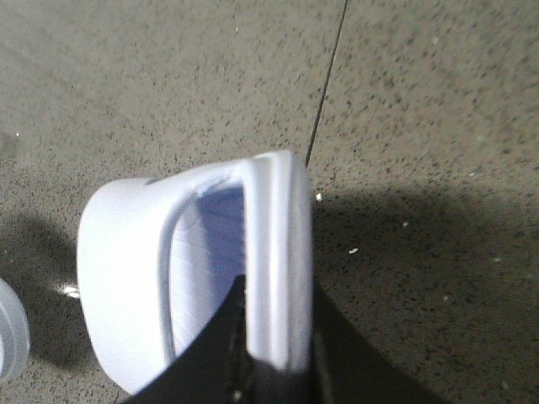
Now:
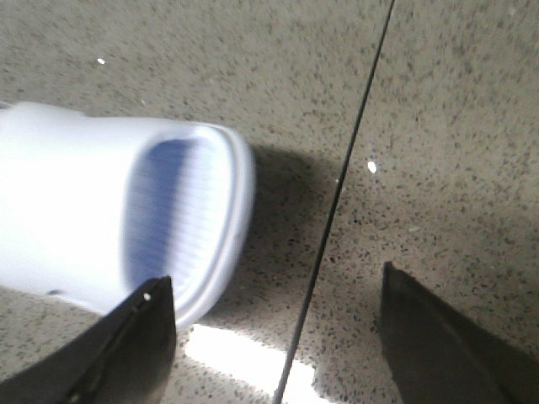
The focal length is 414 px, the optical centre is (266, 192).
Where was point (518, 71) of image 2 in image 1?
[441, 95]
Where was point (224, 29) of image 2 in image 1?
[205, 90]
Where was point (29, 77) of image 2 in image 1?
[66, 148]
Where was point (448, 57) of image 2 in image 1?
[381, 91]
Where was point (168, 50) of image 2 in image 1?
[163, 114]
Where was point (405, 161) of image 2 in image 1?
[346, 188]
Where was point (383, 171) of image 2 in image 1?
[328, 199]
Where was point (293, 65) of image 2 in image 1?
[257, 113]
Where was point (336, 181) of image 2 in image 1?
hidden
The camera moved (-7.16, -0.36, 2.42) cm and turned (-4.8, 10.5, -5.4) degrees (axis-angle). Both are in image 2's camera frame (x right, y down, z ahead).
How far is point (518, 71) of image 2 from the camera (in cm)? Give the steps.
Match in image 1: (441, 95)
Lens distortion: small
With the camera's turn undone = (441, 95) rotated by (4.8, -10.5, 5.4) degrees = (369, 78)
Shift in x = 369 − 518 = -149 px
Pixels from centre = 369 − 266 = 103 px
Depth = (focal length × move right − pixels from centre × move ahead) / shift = (414 × (-7.16) − 103 × 2.42) / (-149) = (-2964.24 − 249.26) / (-149) = -3213.5 / (-149) = 21.6 cm
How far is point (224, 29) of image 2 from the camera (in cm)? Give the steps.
Match in image 1: (205, 90)
Lens distortion: small
With the camera's turn undone = (205, 90) rotated by (4.8, -10.5, 5.4) degrees = (134, 37)
Shift in x = 134 − 224 = -90 px
Pixels from centre = 134 − 266 = -132 px
Depth = (focal length × move right − pixels from centre × move ahead) / shift = (414 × (-7.16) − (-132) × 2.42) / (-90) = (-2964.24 − (-319.44)) / (-90) = -2644.8 / (-90) = 29.4 cm
